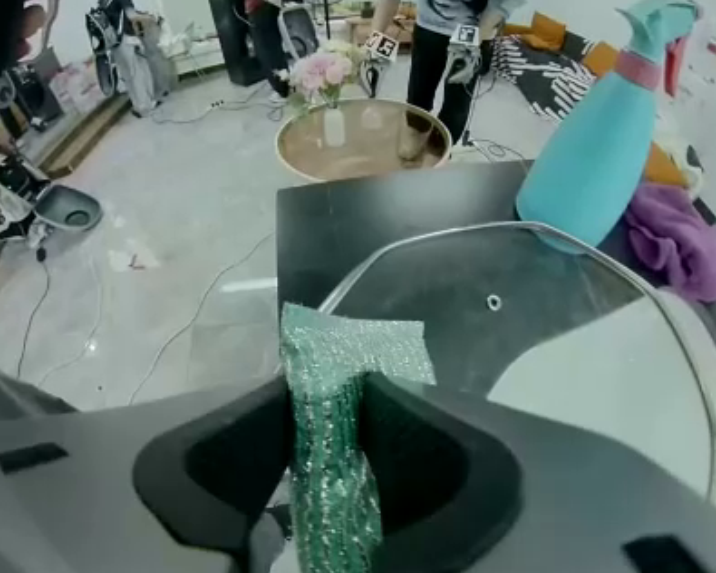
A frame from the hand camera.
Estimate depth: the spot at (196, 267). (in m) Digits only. 1.17
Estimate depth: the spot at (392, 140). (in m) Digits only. 1.06
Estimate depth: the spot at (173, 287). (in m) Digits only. 1.12
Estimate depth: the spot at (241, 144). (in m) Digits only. 1.65
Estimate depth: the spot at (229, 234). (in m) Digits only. 1.26
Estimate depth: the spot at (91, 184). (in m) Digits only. 1.53
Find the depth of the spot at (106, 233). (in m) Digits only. 1.27
